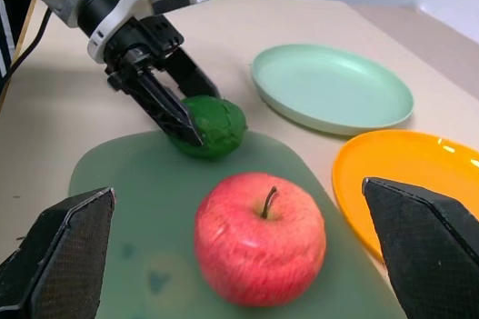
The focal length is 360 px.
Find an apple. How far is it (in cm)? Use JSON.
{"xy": [260, 238], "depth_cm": 18.1}
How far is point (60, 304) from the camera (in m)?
0.065
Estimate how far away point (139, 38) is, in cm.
27.4
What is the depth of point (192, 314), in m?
0.212
